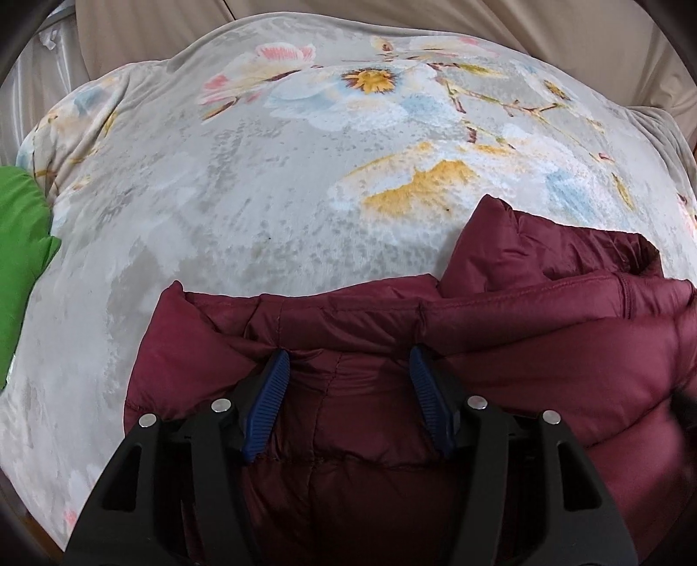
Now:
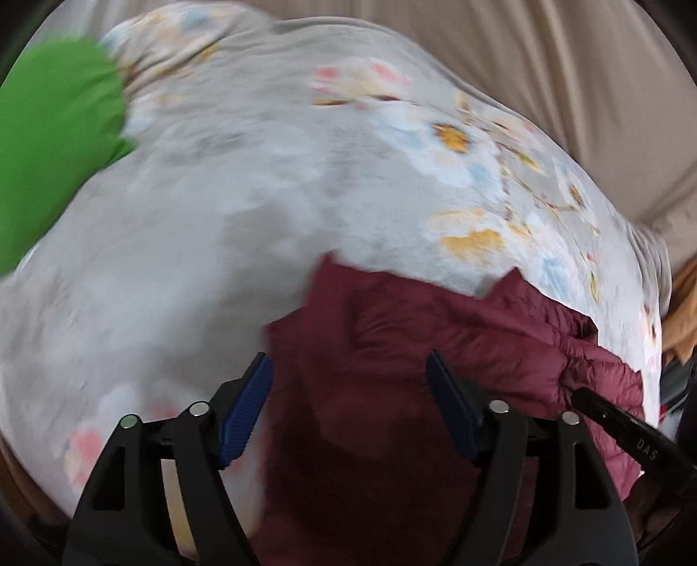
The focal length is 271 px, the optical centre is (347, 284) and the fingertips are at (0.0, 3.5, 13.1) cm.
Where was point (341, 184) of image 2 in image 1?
[218, 190]
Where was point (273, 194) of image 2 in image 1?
[147, 238]
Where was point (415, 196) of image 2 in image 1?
[320, 161]
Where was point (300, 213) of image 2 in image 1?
[169, 248]
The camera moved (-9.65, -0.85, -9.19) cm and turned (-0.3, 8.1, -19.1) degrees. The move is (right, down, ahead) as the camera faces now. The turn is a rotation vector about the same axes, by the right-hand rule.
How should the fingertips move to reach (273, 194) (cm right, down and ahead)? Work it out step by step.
In image 1: (147, 238)
Lens distortion: too large to triangulate
Depth by eye: about 24.9 cm
Right of the camera: about -7.3 cm
Down from the camera: about -8.8 cm
Offset = (right, down, depth) - fingertips = (-7.3, -8.8, 24.9) - (0.0, 3.5, 13.1) = (-7.3, -12.3, 11.8) cm
If I closed now, would that point be between the fingertips? no
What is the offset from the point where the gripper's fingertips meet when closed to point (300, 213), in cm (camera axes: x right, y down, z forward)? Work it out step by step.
In image 1: (169, 248)
Lens distortion: too large to triangulate
Depth by eye: about 24.5 cm
Right of the camera: about -4.5 cm
Down from the camera: about -6.6 cm
Offset = (right, down, depth) - fingertips = (-4.5, -6.6, 24.5) - (0.0, 3.5, 13.1) = (-4.5, -10.1, 11.4) cm
If I closed now, would that point be between the fingertips? no
